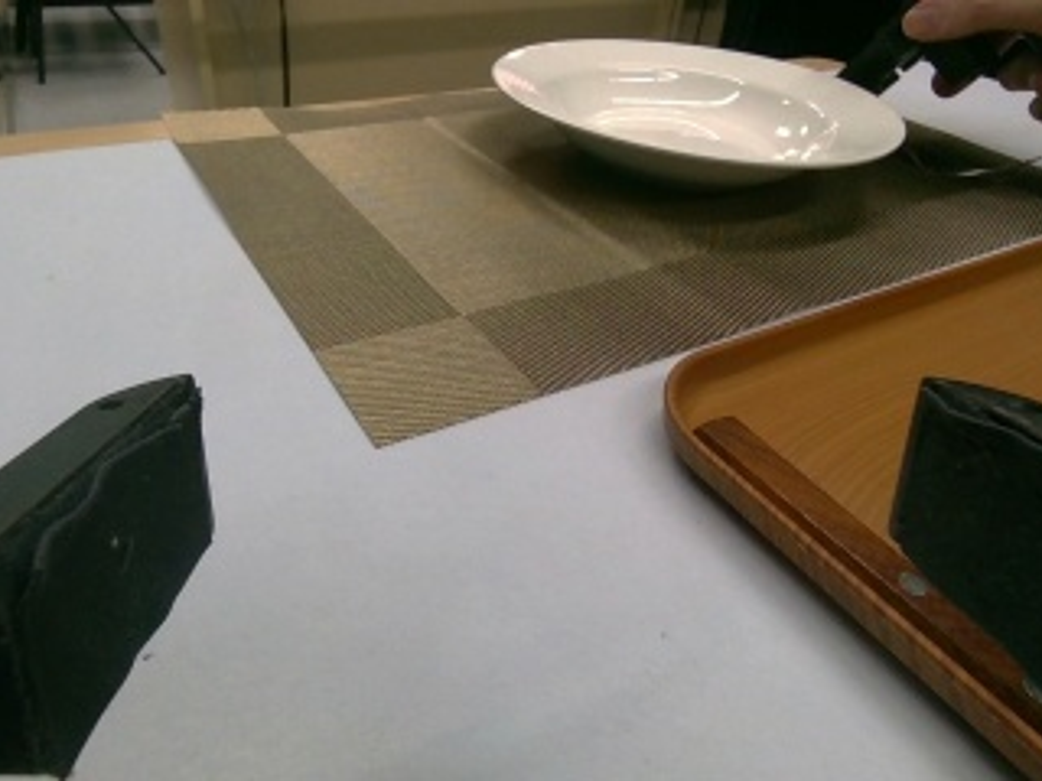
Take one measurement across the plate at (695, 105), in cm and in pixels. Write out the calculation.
True size ~ 19.5 cm
Edge pixels: (496, 87), (899, 144)
Size in pixels = sqrt((899 - 496)**2 + (144 - 87)**2) = 407 px
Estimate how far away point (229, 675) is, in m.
0.143
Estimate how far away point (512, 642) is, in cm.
15.2
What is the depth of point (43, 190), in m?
0.312
